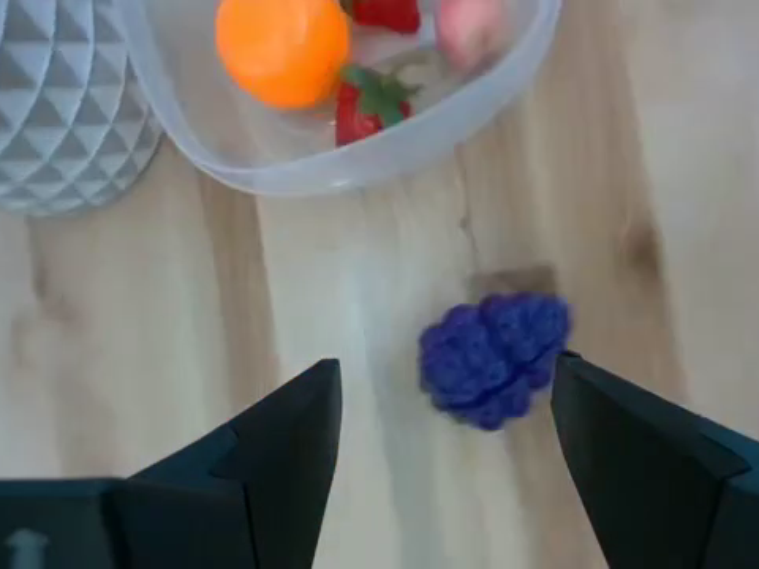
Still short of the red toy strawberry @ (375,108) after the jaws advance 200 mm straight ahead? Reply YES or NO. NO
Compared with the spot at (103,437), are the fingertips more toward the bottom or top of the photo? top
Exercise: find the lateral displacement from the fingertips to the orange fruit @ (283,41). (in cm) left: 5.3 cm
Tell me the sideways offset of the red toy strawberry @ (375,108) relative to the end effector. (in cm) left: 1.8 cm
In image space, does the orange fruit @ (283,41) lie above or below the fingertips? above
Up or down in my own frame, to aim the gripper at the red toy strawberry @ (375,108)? up
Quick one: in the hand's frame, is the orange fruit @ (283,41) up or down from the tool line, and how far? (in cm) up: 7.8 cm
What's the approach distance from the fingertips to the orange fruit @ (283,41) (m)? 0.115 m
